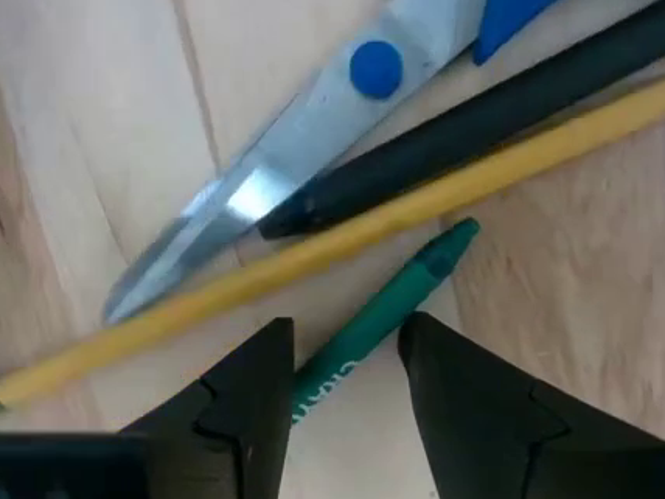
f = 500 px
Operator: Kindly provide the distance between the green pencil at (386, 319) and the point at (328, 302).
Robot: approx. 0.011 meters
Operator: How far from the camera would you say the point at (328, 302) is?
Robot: approx. 0.095 meters
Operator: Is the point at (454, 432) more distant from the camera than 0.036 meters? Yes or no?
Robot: yes
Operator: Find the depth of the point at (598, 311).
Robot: approx. 0.092 meters
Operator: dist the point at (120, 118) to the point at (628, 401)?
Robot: approx. 0.107 meters
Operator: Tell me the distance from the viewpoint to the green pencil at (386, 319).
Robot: approx. 0.091 meters
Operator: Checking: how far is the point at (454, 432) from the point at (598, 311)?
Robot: approx. 0.036 meters
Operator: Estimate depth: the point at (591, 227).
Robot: approx. 0.089 meters
